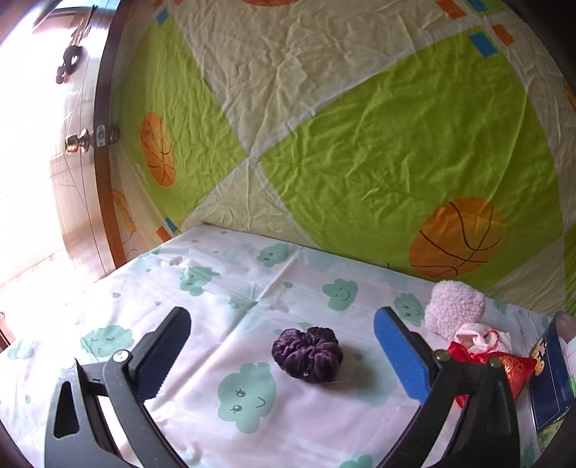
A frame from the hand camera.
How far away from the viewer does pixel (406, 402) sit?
0.132 m.
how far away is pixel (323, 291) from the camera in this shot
0.272 m.
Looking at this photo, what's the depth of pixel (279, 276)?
0.294 m.
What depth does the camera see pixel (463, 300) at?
0.168 m.
